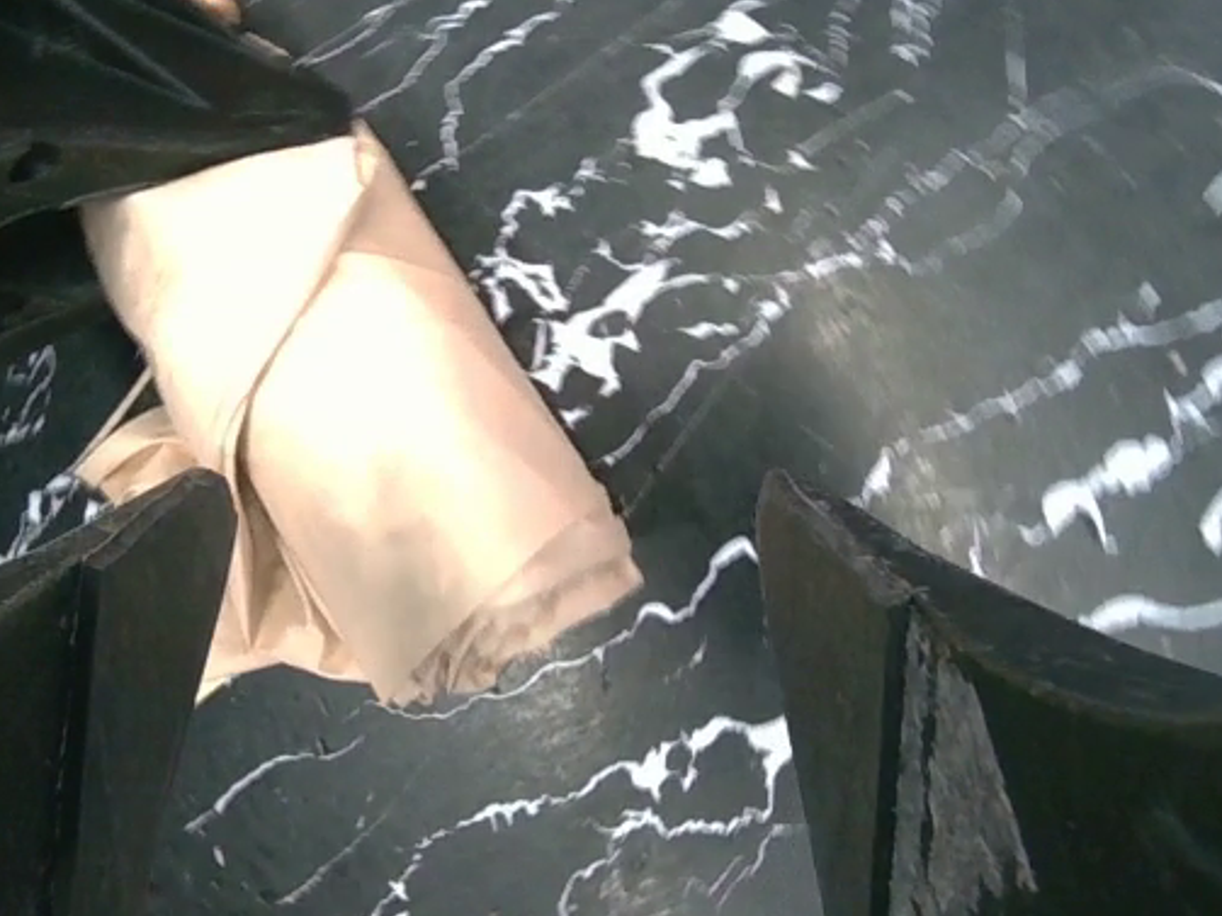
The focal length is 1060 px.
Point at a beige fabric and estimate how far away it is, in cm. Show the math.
Position in the image: (431, 550)
Opposite edges: (180, 181), (454, 690)
Size in pixels = sqrt((454 - 180)^2 + (690 - 181)^2) = 578 px
Real size: about 10.7 cm
Distance from the camera = focal length * real size / size in pixels = 1060 * 10.7 / 578 = 19.6 cm
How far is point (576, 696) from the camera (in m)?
0.244
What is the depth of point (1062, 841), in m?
0.064
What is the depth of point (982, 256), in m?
0.228
